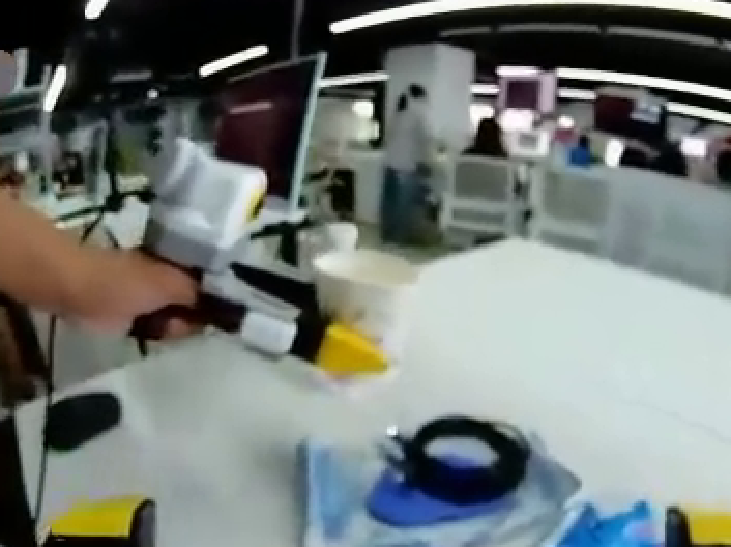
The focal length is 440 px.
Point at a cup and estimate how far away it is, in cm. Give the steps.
Position in the image: (367, 286)
Edges: (317, 292), (408, 312)
Span in the image = √((408 − 317)² + (312 − 292)²) = 93 px
Real span ≈ 6.1 cm
Depth = focal length × real span ÷ span in the image = 440 × 6.1 ÷ 93 = 28.9 cm
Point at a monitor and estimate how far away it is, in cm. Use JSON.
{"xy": [266, 102], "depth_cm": 64.3}
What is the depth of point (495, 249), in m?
1.051
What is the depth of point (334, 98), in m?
4.890
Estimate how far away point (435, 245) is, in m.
3.657
